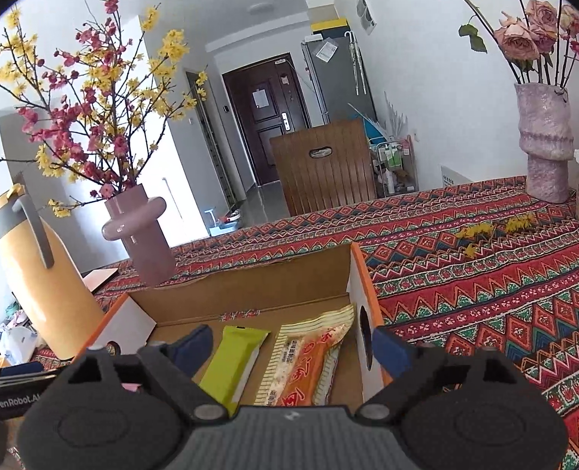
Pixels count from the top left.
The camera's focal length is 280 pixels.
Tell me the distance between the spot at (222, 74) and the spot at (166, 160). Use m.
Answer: 2.31 metres
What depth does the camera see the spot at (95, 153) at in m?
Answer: 0.38 metres
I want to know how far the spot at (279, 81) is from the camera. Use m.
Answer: 4.21 metres
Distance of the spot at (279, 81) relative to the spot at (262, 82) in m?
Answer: 0.29 metres
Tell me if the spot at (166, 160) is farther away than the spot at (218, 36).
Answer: No
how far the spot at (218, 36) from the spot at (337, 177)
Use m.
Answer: 3.90 metres
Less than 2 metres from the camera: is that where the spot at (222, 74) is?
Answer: No
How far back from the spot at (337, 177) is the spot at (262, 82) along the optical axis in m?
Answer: 3.07 metres
